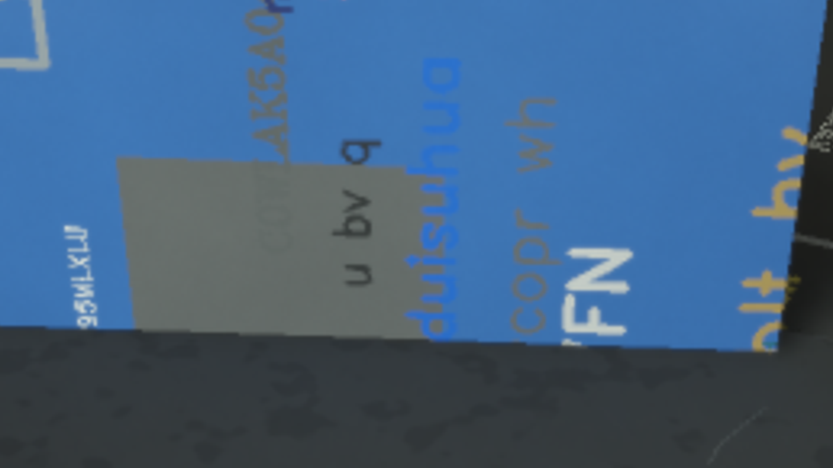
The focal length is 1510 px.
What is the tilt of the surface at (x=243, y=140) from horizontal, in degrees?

90

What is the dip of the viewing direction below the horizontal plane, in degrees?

27

